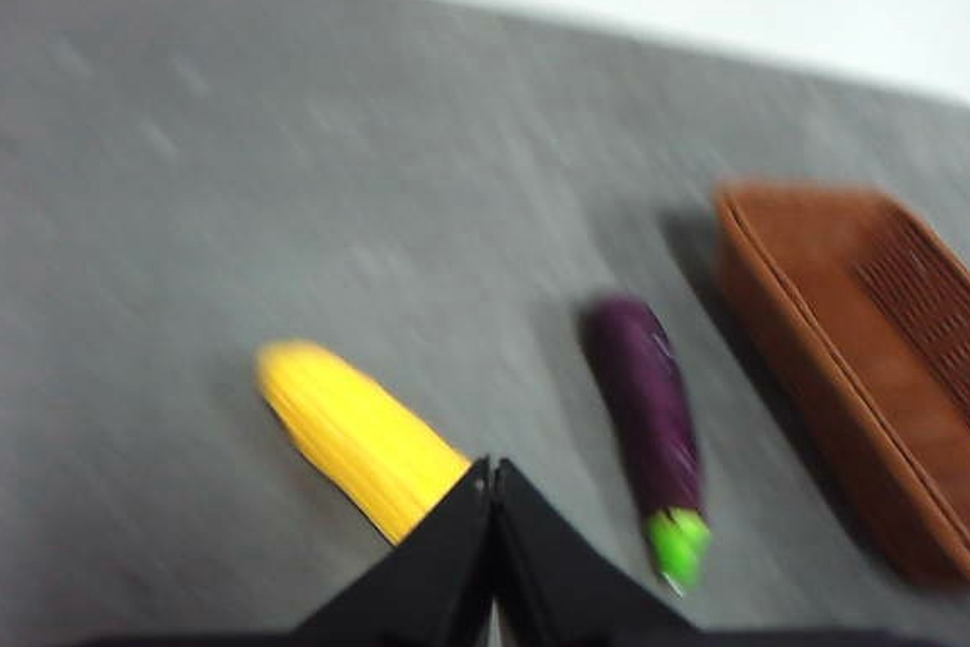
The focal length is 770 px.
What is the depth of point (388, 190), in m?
0.48
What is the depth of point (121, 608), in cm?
27.3
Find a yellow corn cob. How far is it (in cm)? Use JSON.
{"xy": [356, 434], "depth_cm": 31.6}
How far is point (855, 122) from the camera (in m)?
0.83
